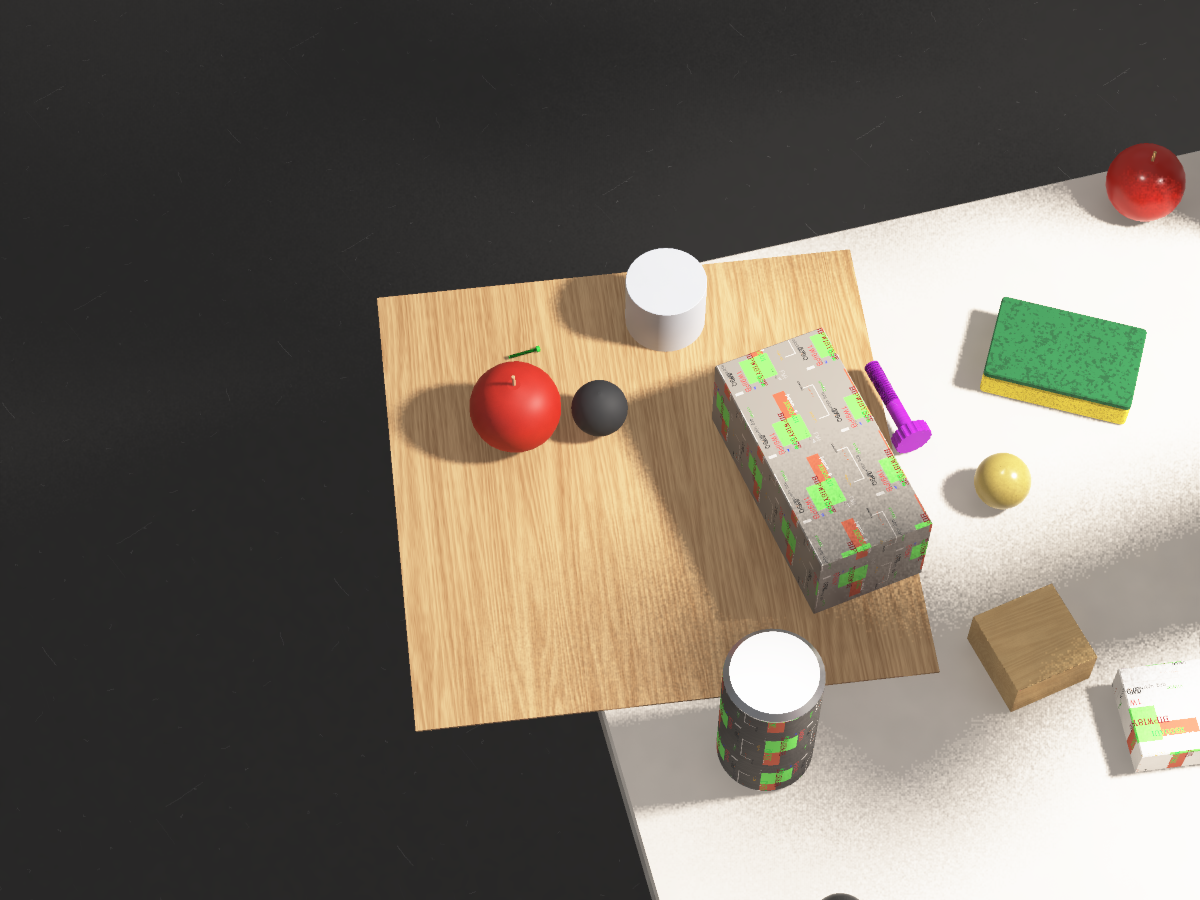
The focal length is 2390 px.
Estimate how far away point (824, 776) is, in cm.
162.7
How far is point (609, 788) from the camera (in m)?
2.612
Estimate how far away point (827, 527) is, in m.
1.638
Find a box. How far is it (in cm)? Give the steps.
Pixel: (820, 470)
Edge pixels: (759, 350), (882, 586)
Apparent size = √((882 − 759)² + (586 − 350)²) = 266 px
True size ≈ 18.9 cm
Distance = focal length × true size ÷ apparent size = 2390 × 18.9 ÷ 266 = 169.8 cm
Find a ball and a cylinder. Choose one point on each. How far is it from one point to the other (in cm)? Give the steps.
Ball: at (1002, 480), depth ≈ 169.9 cm
Cylinder: at (665, 299), depth ≈ 176.3 cm
Offset across the image ≈ 27.2 cm
Depth offset = 176.3 − 169.9 = 6.4 cm
Distance = √(offset across the image² + depth offset²) = √(27.2² + 6.4²) = 27.9 cm
